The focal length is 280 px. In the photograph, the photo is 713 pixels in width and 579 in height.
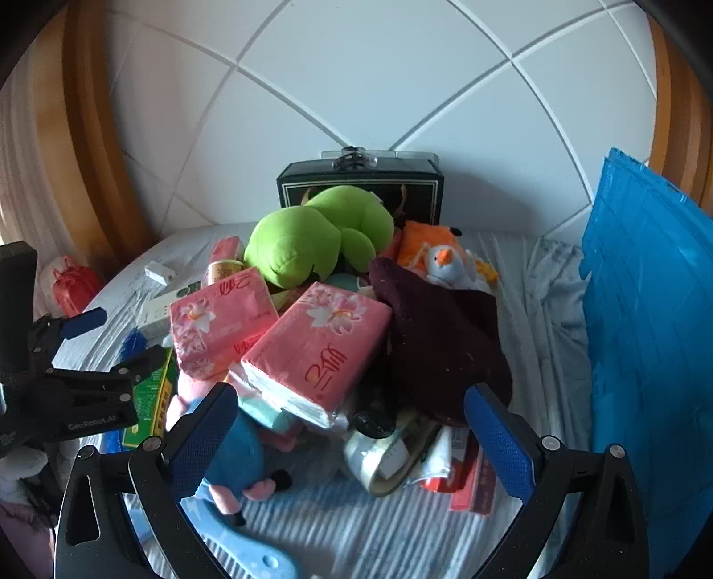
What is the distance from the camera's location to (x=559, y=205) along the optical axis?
0.508 meters

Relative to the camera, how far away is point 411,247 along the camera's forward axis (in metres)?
0.397

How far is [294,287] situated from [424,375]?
17.3 centimetres

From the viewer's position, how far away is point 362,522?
21.1cm

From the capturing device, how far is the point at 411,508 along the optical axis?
0.218 m

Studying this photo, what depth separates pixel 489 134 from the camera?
17.56 inches

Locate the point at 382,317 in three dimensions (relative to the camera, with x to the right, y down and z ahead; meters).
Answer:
(0.027, 0.012, 0.238)

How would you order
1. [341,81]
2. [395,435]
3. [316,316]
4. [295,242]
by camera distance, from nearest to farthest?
1. [395,435]
2. [316,316]
3. [295,242]
4. [341,81]

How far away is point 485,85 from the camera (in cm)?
37.2

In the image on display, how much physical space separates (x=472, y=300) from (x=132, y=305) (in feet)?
2.188

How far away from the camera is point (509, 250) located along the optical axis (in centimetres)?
51.5

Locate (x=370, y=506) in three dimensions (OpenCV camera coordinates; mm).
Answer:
(19, 206, 224)

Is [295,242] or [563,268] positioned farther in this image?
[563,268]

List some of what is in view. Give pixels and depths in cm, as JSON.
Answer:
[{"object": "white tiled wall", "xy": [356, 89], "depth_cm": 43.3}]

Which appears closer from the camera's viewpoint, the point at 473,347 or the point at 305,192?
the point at 473,347

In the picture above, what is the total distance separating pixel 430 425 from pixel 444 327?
97 mm

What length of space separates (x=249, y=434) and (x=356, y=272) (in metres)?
0.238

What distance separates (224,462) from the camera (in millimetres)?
195
